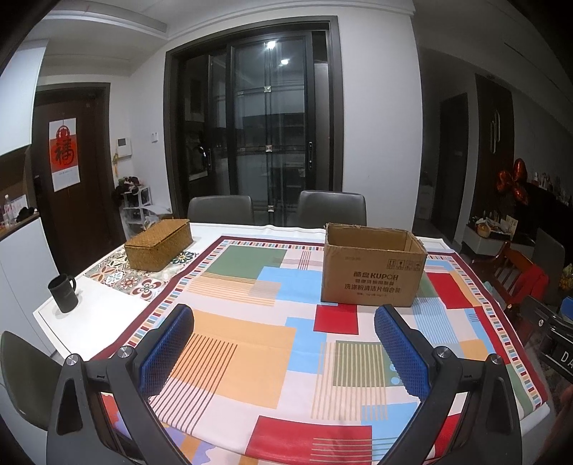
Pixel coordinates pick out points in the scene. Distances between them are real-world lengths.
point-to-point distance the spot at (x=277, y=103)–the spot at (x=359, y=382): 1.8 m.
point-to-point distance the spot at (x=277, y=277)–the spot at (x=429, y=141): 3.7 m.
point-to-point distance the spot at (x=161, y=160)–the spot at (x=162, y=218): 0.6 m.
the spot at (x=162, y=218) depth (from camera): 1.9 m.
